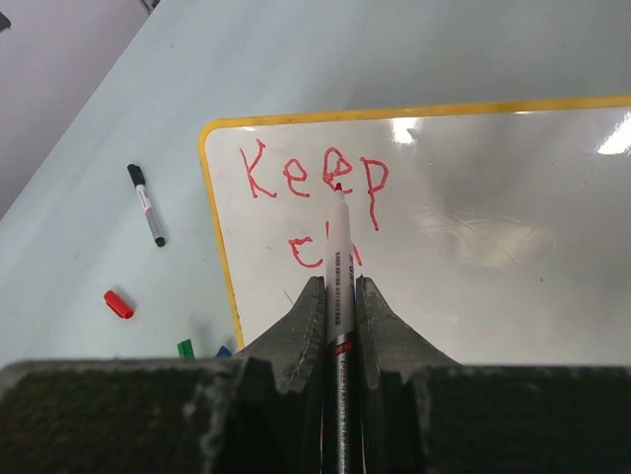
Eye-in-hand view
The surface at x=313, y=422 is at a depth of 8.6 cm.
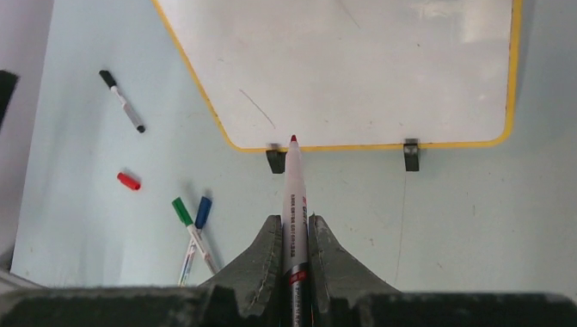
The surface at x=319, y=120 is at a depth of 37.7 cm.
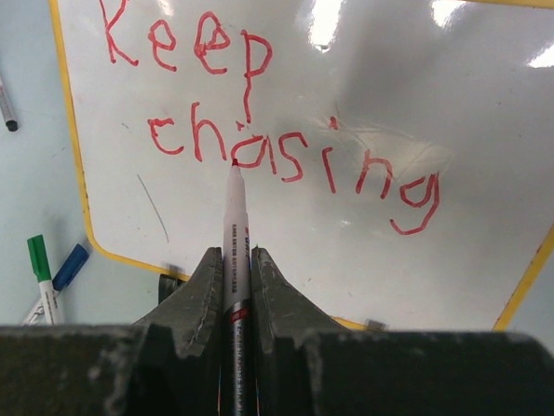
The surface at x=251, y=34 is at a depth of 20.5 cm.
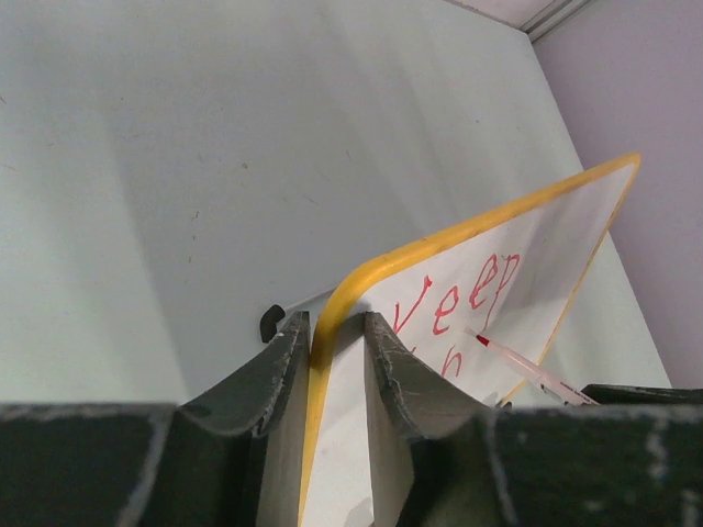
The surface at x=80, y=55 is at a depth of 29.0 cm.
